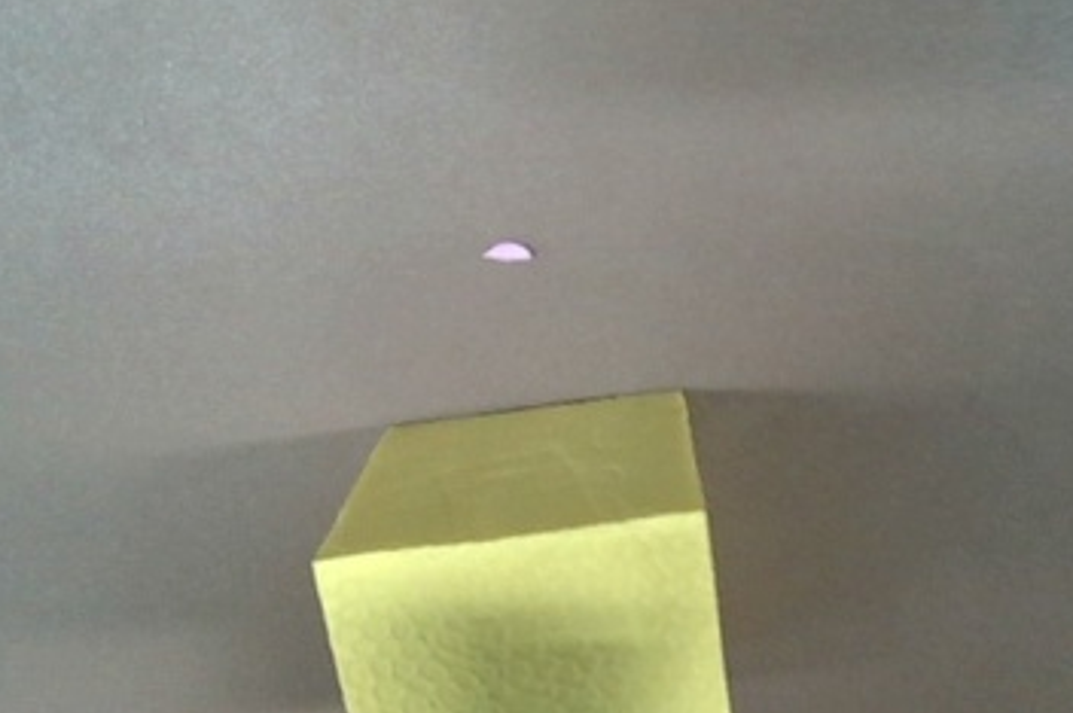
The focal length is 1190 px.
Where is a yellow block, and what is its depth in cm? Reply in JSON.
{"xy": [534, 647], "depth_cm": 18.3}
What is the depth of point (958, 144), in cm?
22.5
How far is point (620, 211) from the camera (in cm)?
22.8
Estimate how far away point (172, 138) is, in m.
0.222
